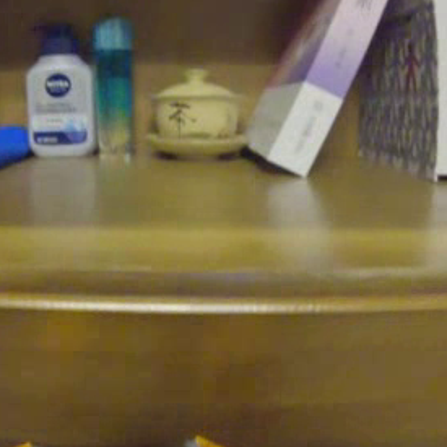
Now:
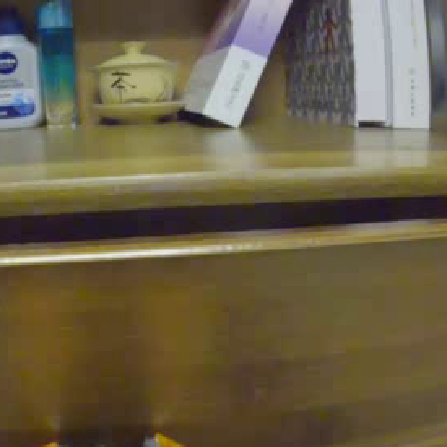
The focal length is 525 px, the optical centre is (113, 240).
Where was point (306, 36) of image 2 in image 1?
[385, 71]
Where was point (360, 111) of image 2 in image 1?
[440, 163]
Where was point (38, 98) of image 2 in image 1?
[91, 125]
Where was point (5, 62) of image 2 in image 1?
[57, 84]
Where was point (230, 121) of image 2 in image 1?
[297, 168]
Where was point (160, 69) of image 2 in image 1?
[224, 101]
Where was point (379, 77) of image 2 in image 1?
out of view
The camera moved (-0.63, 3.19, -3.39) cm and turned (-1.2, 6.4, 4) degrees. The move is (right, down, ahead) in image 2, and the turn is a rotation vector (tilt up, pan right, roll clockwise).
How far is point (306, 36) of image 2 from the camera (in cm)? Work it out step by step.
Same point in image 1: (385, 71)
Lens distortion: too large to triangulate
Estimated depth ~ 42.3 cm
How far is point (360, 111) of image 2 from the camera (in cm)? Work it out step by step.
Same point in image 1: (440, 163)
Lens distortion: too large to triangulate
Estimated depth ~ 35.5 cm
